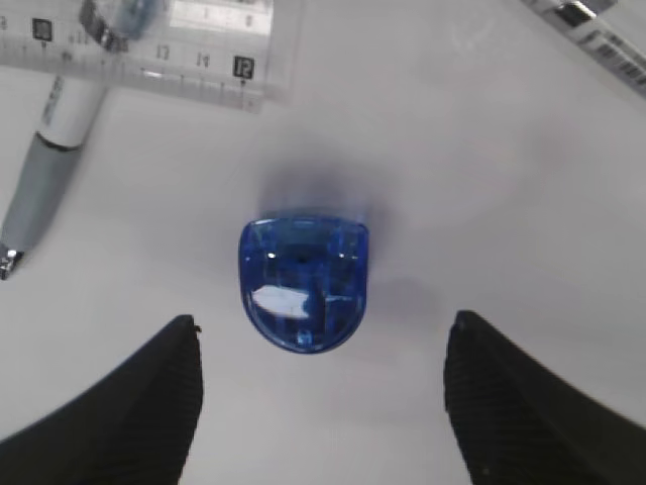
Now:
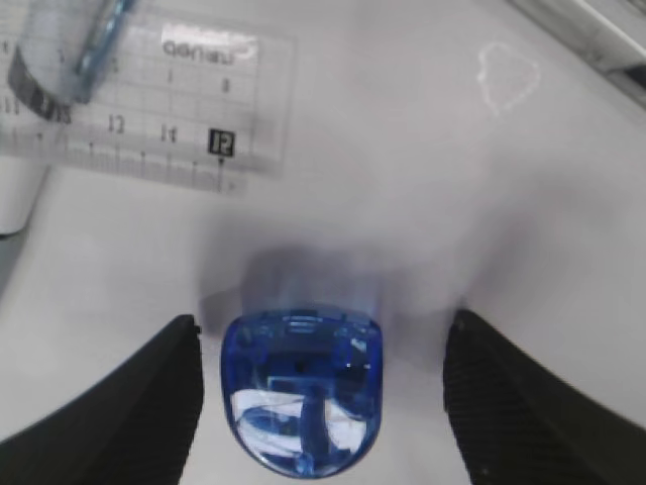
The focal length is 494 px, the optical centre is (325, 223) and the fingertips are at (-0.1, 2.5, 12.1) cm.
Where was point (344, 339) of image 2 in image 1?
[337, 234]
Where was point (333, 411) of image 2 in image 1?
[328, 295]
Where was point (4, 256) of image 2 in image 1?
[63, 167]
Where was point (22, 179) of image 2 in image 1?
[85, 99]
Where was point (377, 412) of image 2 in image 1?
[363, 296]
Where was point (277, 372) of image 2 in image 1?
[283, 262]
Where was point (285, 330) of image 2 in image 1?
[289, 227]
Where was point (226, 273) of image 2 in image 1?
[244, 187]
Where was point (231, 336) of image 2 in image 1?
[247, 235]
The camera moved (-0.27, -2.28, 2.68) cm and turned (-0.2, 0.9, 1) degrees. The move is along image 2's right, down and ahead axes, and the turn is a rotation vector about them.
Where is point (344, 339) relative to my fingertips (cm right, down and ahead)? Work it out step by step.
Match in image 1: (337, 234)
Lens distortion: small
Without the rotation = (337, 234) rotated by (0.2, -0.9, -1) degrees = (329, 232)
Parallax in y = 232 - 339 = -107 px
Pixels from centre = 232 - 223 = 9 px
Depth = (focal length * move down - pixels from centre * move ahead) / parallax = (494 * (-2.28) - 9 * 2.68) / (-107) = (-1126.32 - 24.12) / (-107) = -1150.44 / (-107) = 10.8 cm
Right of the camera = (x - centre x) * depth / focal length = (344 - 325) * 10.8 / 494 = 0.4 cm
Down from the camera = (y - centre y) * depth / focal length = (339 - 223) * 10.8 / 494 = 2.5 cm
From the fingertips = (right, down, depth) - fingertips = (0.4, 2.5, 10.8) - (-0.1, 2.5, 12.1) = (0.5, 0.0, -1.3) cm
Between the fingers? yes
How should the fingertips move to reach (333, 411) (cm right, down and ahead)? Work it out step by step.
Match in image 1: (328, 295)
Lens distortion: small
Without the rotation = (328, 295) rotated by (0.2, -0.9, -1) degrees = (321, 293)
Parallax in y = 293 - 411 = -118 px
Pixels from centre = 293 - 223 = 70 px
Depth = (focal length * move down - pixels from centre * move ahead) / parallax = (494 * (-2.28) - 70 * 2.68) / (-118) = (-1126.32 - 187.6) / (-118) = -1313.92 / (-118) = 11.1 cm
Right of the camera = (x - centre x) * depth / focal length = (333 - 325) * 11.1 / 494 = 0.2 cm
Down from the camera = (y - centre y) * depth / focal length = (411 - 223) * 11.1 / 494 = 4.2 cm
From the fingertips = (right, down, depth) - fingertips = (0.2, 4.2, 11.1) - (-0.1, 2.5, 12.1) = (0.3, 1.7, -1.0) cm
Between the fingers? maybe
